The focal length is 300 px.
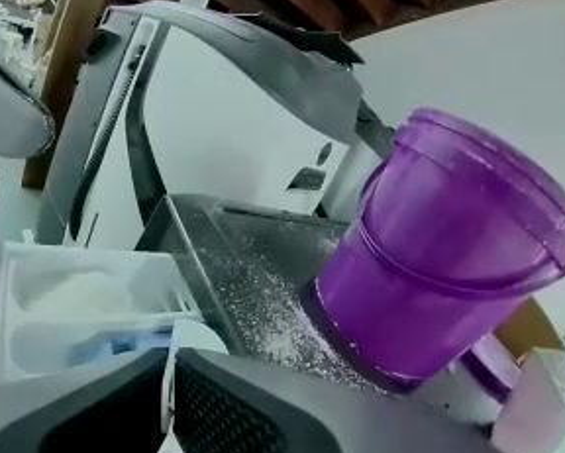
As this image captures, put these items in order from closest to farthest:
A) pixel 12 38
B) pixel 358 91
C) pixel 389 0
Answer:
pixel 358 91, pixel 389 0, pixel 12 38

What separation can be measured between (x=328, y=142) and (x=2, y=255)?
570 mm

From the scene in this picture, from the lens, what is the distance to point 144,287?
8.80 inches

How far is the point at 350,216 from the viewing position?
114.0cm

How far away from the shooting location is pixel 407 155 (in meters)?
0.217

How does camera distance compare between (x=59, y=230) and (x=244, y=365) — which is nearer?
(x=244, y=365)

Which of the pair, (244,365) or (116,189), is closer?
(244,365)

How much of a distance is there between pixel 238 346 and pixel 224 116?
381 mm

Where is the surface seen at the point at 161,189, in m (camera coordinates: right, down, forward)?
(-0.209, -0.066, 0.488)

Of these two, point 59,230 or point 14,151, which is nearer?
point 14,151

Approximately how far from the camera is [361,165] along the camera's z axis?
42.11 inches

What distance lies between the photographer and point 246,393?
3.05 inches

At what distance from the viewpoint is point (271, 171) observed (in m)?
0.515

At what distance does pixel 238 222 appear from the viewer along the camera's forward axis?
280mm

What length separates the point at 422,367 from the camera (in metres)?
0.216

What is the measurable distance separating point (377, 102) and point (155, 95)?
1349 millimetres

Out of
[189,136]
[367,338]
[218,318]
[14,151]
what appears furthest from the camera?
[189,136]

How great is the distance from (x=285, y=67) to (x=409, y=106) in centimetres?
121.9

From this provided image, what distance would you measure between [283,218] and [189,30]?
1.200 feet

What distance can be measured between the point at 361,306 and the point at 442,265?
62mm

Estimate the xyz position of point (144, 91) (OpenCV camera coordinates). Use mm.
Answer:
(-246, -257, 477)

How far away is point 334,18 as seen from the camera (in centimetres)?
150.0

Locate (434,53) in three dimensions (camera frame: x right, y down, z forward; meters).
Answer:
(0.784, -0.793, 1.332)
